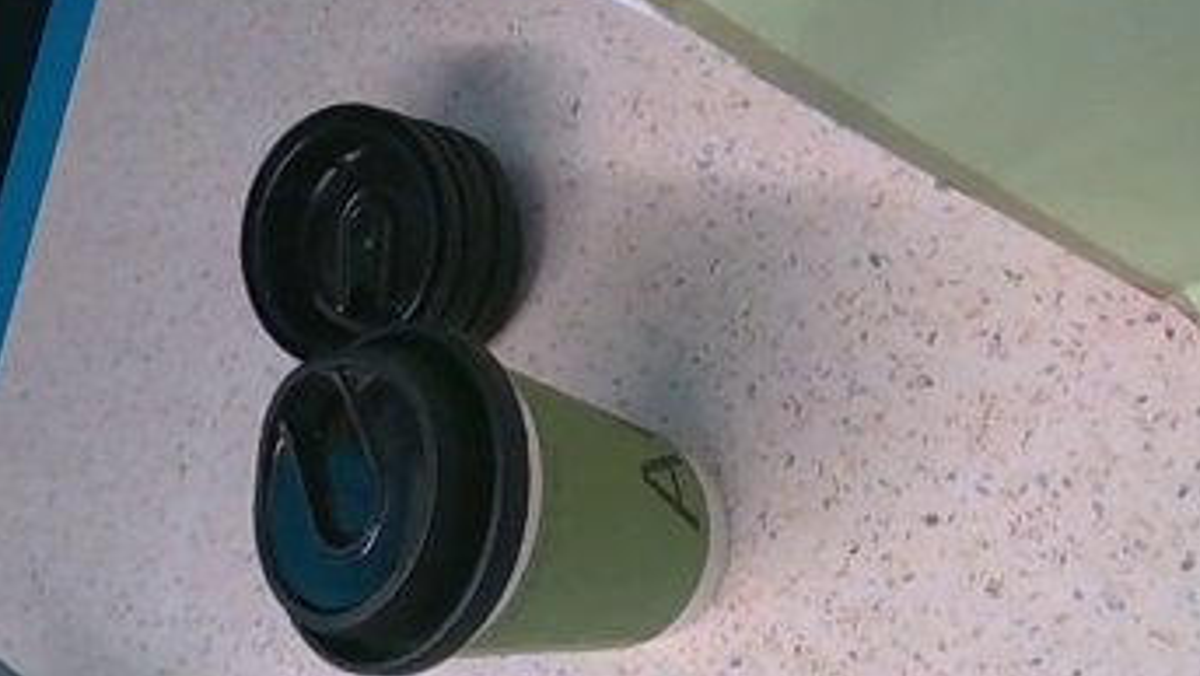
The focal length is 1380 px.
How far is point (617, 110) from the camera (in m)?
0.464
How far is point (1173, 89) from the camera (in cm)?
20.2
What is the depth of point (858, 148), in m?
0.392
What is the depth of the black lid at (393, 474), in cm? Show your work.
Physical span ~ 8.4 cm
Endpoints: (393, 330), (393, 674)
Span in pixels = 674 - 330 = 344 px
Distance from the camera = focal length * physical span / span in pixels = 1380 * 8.4 / 344 = 33.7 cm
